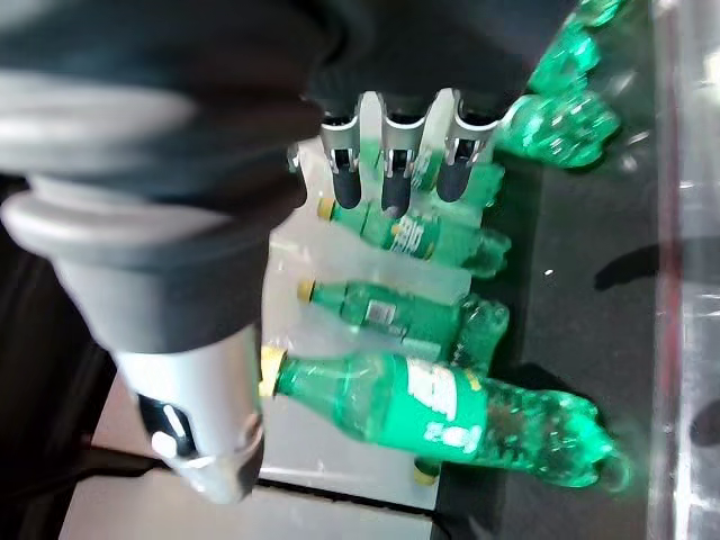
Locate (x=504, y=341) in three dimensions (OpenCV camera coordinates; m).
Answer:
(0.172, 0.058, 0.380)

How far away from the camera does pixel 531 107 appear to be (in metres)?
0.34

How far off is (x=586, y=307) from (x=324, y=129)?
0.28m

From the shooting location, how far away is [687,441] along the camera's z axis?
0.23 meters

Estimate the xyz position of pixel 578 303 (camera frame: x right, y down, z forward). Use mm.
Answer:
(210, 14, 317)

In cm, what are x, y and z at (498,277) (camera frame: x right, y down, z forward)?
(17.9, -1.1, 40.9)

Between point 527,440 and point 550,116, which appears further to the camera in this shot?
point 550,116

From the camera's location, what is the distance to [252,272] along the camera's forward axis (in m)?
0.07

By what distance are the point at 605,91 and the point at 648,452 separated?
318mm

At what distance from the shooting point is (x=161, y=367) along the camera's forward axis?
6.8 centimetres

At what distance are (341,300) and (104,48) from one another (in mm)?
350

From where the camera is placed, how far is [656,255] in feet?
0.90

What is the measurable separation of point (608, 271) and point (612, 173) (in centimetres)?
9.1

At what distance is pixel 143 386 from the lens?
0.235ft

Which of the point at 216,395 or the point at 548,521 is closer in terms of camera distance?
the point at 216,395

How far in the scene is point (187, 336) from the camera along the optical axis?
6.5 centimetres

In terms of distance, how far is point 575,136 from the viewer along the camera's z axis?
33.0 cm

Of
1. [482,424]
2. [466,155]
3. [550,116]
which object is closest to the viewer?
[466,155]

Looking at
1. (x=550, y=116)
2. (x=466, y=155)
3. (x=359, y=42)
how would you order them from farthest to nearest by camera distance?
(x=550, y=116), (x=466, y=155), (x=359, y=42)

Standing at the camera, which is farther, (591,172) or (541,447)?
(591,172)

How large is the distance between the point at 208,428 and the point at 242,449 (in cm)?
1.2

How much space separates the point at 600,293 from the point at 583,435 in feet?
0.40

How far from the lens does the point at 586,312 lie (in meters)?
0.31
